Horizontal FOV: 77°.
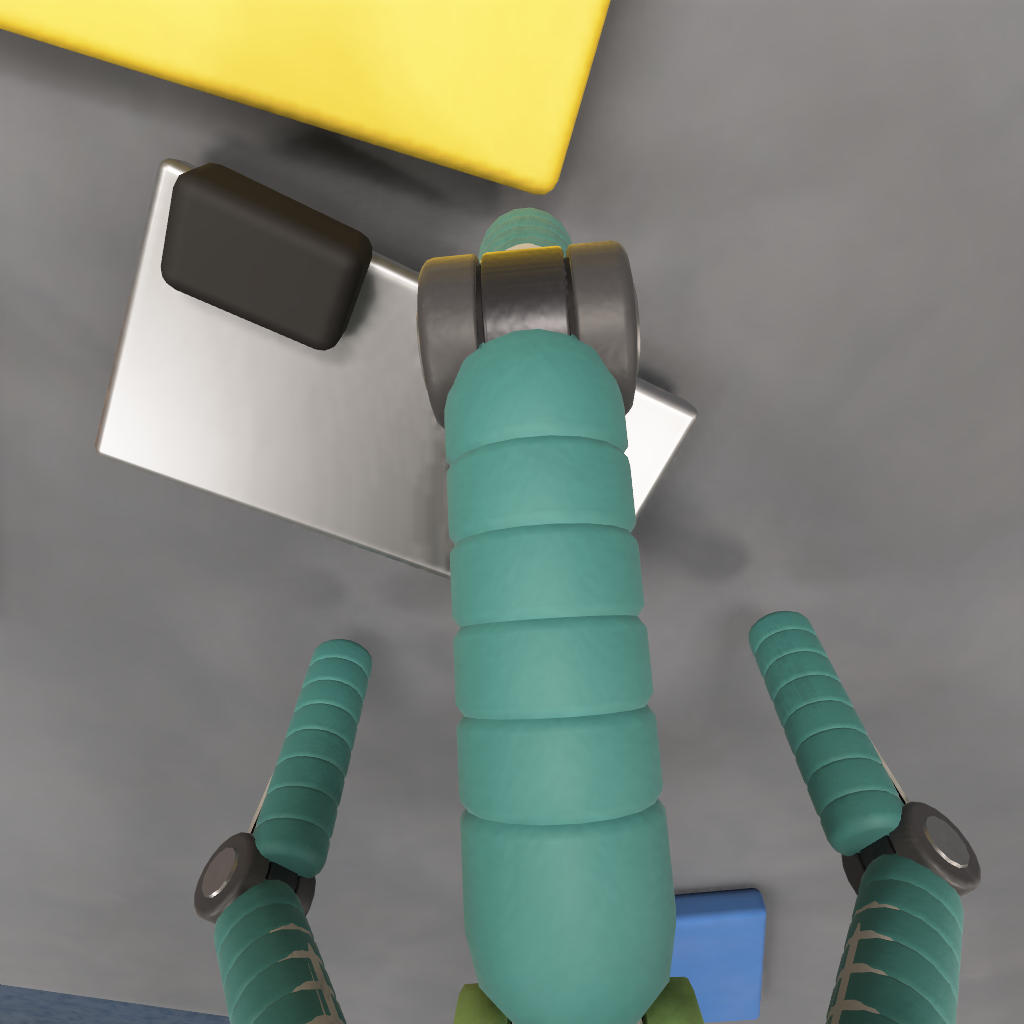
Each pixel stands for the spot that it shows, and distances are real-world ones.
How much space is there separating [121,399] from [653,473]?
9.7 centimetres

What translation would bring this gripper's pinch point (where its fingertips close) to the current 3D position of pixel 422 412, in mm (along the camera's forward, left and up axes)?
(-15, 24, 25)

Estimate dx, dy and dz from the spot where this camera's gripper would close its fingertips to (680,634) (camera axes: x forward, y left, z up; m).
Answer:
(0.041, -0.038, -0.026)

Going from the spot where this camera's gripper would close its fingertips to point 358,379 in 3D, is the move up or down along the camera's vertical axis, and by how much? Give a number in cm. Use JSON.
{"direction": "up", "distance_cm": 3.0}

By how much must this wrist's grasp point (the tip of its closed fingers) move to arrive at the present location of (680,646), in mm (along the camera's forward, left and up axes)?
(44, -38, -30)

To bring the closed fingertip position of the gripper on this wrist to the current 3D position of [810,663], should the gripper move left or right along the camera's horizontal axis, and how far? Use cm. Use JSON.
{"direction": "right", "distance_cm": 5.2}

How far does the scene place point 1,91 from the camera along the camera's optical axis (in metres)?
0.10

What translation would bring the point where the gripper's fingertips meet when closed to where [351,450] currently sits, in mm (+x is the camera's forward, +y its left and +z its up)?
(-13, 37, 18)

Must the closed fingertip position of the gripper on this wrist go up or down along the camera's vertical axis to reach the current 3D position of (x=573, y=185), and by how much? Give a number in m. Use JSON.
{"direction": "up", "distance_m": 0.062}

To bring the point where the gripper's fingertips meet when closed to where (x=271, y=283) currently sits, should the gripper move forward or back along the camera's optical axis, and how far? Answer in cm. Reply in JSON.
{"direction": "back", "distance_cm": 3.5}

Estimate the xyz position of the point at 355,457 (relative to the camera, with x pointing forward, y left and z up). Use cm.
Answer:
(12.0, 2.9, 1.0)

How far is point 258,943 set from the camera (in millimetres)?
97

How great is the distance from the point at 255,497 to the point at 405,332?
43 millimetres

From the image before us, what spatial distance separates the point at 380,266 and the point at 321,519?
48mm

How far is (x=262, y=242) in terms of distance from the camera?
9.4 centimetres

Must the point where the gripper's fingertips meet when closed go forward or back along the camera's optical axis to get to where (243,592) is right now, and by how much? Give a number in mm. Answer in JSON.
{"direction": "forward", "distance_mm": 33}

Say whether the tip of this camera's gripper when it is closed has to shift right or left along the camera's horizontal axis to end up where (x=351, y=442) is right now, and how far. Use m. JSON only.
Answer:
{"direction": "left", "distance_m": 0.037}

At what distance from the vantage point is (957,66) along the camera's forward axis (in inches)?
3.92

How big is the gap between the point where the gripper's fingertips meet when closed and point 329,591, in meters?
0.06

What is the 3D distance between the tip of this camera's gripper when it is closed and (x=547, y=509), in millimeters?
91
